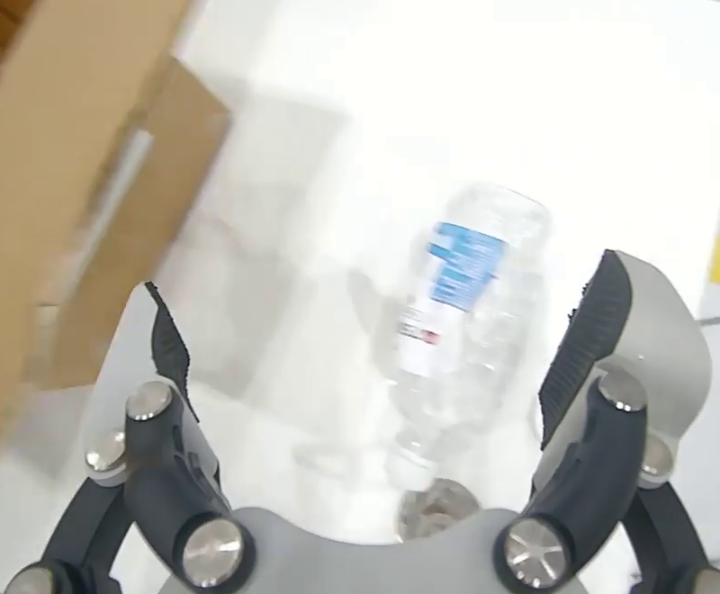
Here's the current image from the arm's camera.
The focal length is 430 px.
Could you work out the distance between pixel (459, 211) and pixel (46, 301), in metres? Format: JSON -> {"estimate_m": 0.194}
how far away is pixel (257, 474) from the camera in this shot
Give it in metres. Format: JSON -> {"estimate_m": 0.319}
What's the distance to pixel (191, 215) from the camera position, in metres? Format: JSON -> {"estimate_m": 0.342}
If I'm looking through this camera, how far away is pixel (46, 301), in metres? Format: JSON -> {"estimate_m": 0.155}
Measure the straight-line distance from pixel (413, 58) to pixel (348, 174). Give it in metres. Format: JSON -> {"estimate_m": 0.102}
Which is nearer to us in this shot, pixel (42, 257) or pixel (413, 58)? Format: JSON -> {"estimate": "pixel (42, 257)"}
